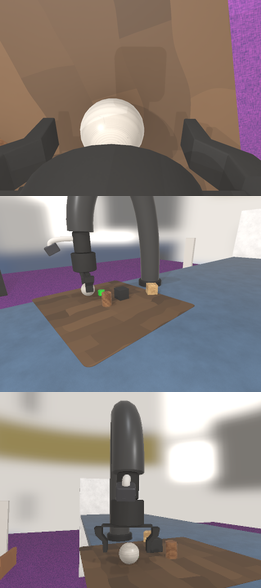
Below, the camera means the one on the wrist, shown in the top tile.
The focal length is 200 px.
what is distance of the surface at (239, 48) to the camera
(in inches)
30.1 in

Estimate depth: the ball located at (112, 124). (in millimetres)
114 mm

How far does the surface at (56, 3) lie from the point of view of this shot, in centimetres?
12.0 cm

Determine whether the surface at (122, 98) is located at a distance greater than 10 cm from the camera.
Yep

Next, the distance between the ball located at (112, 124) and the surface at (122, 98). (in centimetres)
3.8 cm

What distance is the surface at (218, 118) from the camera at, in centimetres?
15.9 cm

